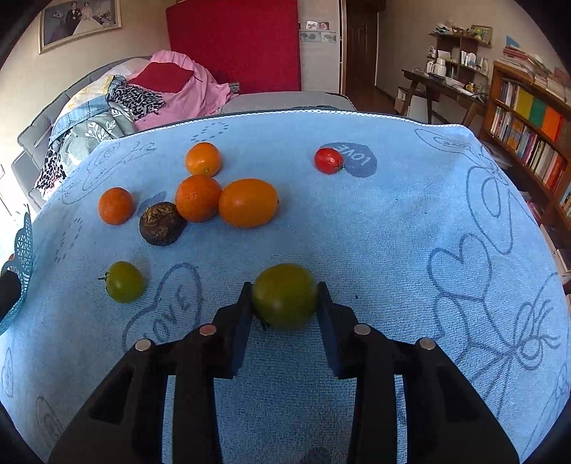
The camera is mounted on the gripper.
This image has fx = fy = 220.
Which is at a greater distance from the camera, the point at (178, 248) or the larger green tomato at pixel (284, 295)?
point at (178, 248)
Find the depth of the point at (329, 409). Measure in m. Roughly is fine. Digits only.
0.08
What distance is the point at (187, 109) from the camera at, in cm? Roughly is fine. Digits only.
113
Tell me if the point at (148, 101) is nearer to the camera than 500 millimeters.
no
